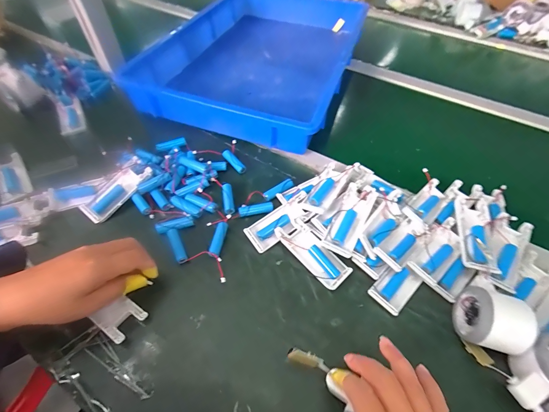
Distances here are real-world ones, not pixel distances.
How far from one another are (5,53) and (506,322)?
1.038 m

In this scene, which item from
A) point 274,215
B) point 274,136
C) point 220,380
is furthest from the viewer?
point 274,136

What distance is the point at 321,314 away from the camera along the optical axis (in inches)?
13.27

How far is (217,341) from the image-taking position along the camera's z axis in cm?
31.5

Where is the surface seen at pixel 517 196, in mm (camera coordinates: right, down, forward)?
(638, -25, 742)

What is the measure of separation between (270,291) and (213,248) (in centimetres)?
9.1

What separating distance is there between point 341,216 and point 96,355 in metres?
0.322

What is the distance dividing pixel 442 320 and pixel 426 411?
0.487ft

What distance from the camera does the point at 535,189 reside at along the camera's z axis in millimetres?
712

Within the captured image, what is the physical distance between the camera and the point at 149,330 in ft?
1.049

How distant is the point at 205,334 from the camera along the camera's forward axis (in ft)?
1.046

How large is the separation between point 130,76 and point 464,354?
0.649m

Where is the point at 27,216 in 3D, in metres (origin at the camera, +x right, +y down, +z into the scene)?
(-0.346, 0.015, 0.396)

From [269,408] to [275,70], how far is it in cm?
60.7

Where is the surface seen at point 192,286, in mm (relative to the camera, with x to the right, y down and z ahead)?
(-101, 99, 349)

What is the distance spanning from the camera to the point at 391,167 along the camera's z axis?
81.2cm

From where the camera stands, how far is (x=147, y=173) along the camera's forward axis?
1.362 ft

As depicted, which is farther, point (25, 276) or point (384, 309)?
point (384, 309)

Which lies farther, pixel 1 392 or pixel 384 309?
pixel 1 392

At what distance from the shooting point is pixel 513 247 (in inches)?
13.99

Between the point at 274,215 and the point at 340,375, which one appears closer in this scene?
the point at 340,375

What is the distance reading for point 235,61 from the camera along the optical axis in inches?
25.34

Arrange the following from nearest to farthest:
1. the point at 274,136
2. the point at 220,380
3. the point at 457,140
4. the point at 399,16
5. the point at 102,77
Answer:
the point at 220,380, the point at 274,136, the point at 102,77, the point at 457,140, the point at 399,16
